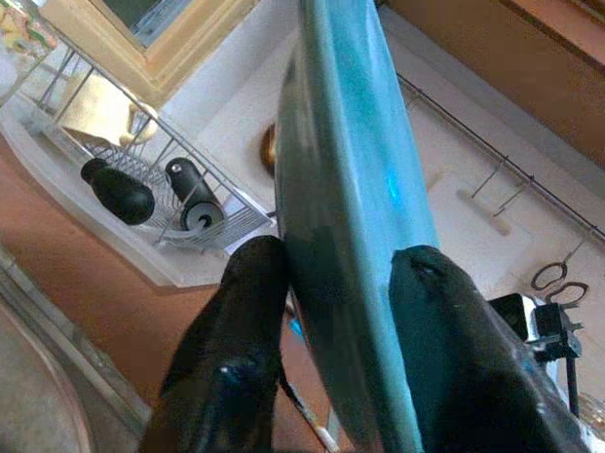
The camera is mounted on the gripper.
Operator: quick check: the spot at pixel x=45, y=334 or the spot at pixel x=277, y=339 closer to cam? Use a full sentence.
Robot: Between the spot at pixel x=45, y=334 and the spot at pixel x=277, y=339, the lens is nearest to the spot at pixel x=277, y=339.
Operator: Give me the range from the camera to the spot at pixel x=581, y=232. I need it in cm. Use a full sentence.
Robot: Seen from the camera, the spot at pixel x=581, y=232 lies at a depth of 78.4 centimeters.
Operator: How far away does the spot at pixel x=562, y=318 sit from the point where this was shot in cm? Use a full sentence.
Robot: Looking through the camera, the spot at pixel x=562, y=318 is about 28.0 centimeters away.
Operator: Find the real distance, not the image one, between the spot at pixel x=45, y=334 and the spot at pixel x=261, y=72. I need it in cm. Use a full sentence.
Robot: From the spot at pixel x=45, y=334 to the spot at pixel x=261, y=72 it is 77.9 centimeters.
Operator: From where this photo was taken, how far away is the spot at pixel x=100, y=386 in cm? Use a full sentence.
Robot: In camera coordinates, the spot at pixel x=100, y=386 has a depth of 21.6 centimeters.
Operator: Depth to the spot at pixel x=498, y=149, please. I need it in cm. Use a full sentence.
Robot: The spot at pixel x=498, y=149 is at a depth of 80.1 centimeters.
Operator: I'd like the distance from the camera to the spot at pixel x=261, y=72. I need it in cm. Use a full sentence.
Robot: The picture puts the spot at pixel x=261, y=72 at a depth of 88.2 centimeters.
